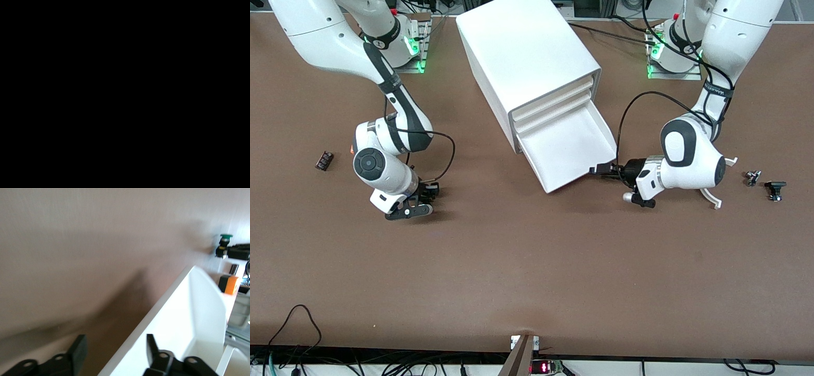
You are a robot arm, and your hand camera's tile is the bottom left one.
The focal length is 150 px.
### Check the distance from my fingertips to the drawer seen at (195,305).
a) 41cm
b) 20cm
b) 20cm

